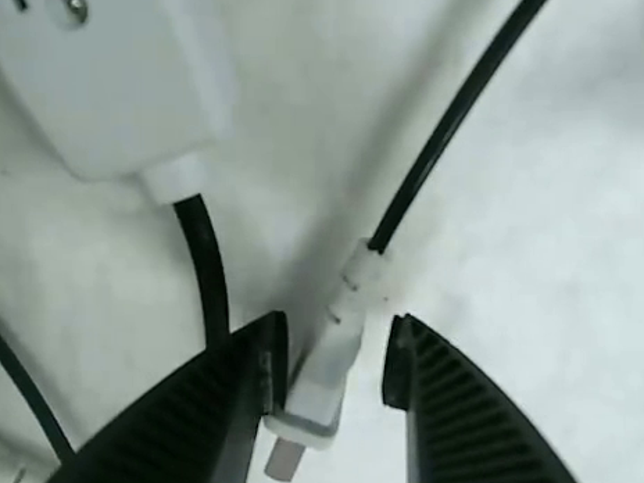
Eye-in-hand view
* **viewer distance to the white outlet socket @ 95,38 (m):** 0.087
* **the white two-prong plug @ 319,378 depth (from camera) (m):** 0.123
* **depth to the surface at 53,118 (m):** 0.093
* **depth at the surface at 564,82 (m):** 0.109
* **estimated 3D distance, the surface at 564,82 to the white outlet socket @ 95,38 (m):** 0.076
* **the surface at 632,36 → the white two-prong plug @ 319,378 length (m):** 0.081
* **camera range to the surface at 455,135 (m):** 0.113
